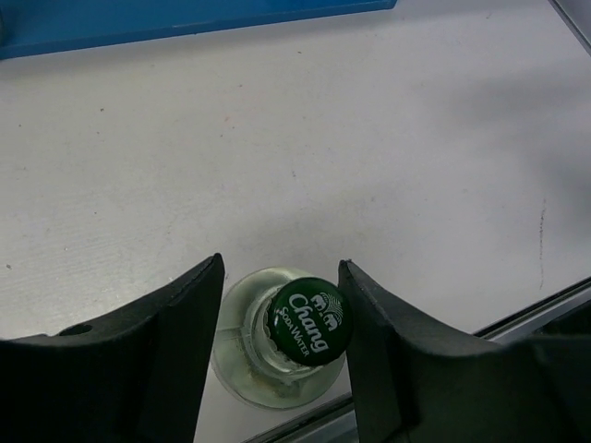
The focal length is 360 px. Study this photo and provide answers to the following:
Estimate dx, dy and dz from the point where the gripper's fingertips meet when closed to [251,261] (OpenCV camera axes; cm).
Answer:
(-2.7, 1.2, 13.5)

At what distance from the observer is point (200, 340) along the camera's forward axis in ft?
0.384

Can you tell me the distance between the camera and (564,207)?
0.375 m

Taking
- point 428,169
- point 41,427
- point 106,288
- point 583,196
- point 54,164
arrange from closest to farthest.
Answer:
1. point 41,427
2. point 106,288
3. point 54,164
4. point 428,169
5. point 583,196

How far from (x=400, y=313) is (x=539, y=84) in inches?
19.08

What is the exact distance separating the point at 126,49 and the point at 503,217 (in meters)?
0.393

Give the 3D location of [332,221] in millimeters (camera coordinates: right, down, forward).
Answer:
(33, -2, 312)

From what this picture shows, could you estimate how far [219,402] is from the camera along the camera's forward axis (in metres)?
0.244

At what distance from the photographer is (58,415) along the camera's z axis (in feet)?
0.173

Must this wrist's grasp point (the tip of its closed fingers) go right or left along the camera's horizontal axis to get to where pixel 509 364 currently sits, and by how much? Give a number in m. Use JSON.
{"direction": "right", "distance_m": 0.029}

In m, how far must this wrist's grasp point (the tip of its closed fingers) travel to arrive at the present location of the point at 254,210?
0.156

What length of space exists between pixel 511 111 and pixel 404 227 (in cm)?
21.8

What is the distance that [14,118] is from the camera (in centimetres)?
28.5

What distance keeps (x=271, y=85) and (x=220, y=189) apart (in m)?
0.124

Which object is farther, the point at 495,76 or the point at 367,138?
the point at 495,76

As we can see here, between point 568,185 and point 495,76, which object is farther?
point 495,76

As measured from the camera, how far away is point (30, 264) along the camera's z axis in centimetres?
25.0

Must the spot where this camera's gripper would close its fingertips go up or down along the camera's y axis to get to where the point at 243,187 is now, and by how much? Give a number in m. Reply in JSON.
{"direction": "up", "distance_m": 0.048}

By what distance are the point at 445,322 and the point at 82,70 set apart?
1.247ft

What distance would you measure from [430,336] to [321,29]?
39.7 cm

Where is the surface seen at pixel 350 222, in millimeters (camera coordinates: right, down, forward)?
(49, -1, 315)

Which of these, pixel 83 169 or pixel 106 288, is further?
pixel 83 169

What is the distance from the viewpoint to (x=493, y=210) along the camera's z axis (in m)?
0.353

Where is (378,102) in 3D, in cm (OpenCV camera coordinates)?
(8.7, -12.5, 37.1)

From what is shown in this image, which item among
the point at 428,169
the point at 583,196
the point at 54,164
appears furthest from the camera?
the point at 583,196

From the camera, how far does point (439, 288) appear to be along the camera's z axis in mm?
310

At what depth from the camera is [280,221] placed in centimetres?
30.1
